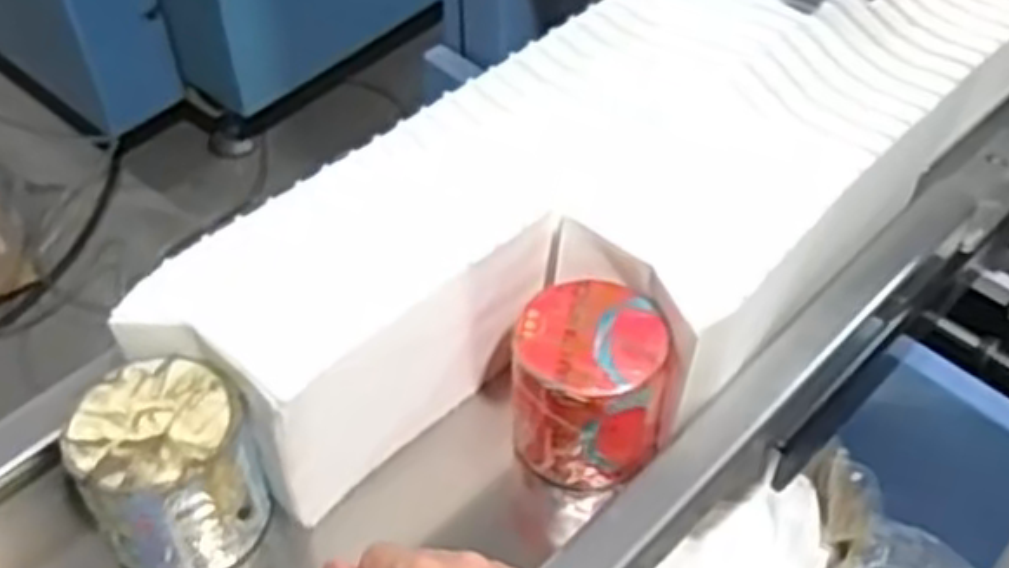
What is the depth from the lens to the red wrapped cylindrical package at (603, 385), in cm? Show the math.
Opposite edges: (593, 278), (593, 494)
True size parallel to the image plane ≈ 12.2 cm
Size in pixels = 494 - 278 = 216 px
Focal length ≈ 1160 px
Depth = focal length * true size / size in pixels = 1160 * 12.2 / 216 = 65.5 cm
